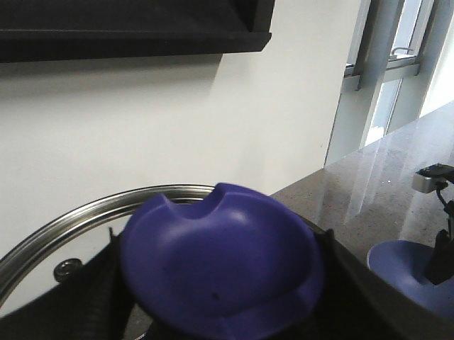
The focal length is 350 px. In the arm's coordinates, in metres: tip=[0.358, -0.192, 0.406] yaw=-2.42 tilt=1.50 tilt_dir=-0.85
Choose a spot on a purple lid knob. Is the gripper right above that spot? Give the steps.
Purple lid knob: pixel (219, 263)
Spot straight below the gripper: (226, 255)
Gap right in the image ≈ -0.002 m
Gap up in the image ≈ -0.013 m
Image right, in the arm's axes = (cos(yaw), sin(yaw)) = (cos(-2.42), sin(-2.42)) = (-0.751, -0.661)
Image up, in the arm's axes = (-sin(yaw), cos(yaw)) = (0.661, -0.751)
Move = gap right × image right + gap up × image up = -0.002 × (-0.751, -0.661) + (-0.013) × (0.661, -0.751) = (-0.007, 0.011) m
New position = tip + move = (0.358, -0.192) + (-0.007, 0.011) = (0.351, -0.181) m
Distance to move = √((-0.007)² + 0.011²) = 0.013 m
Lined up (within 0.02 m)? 0.013 < 0.02, so yes
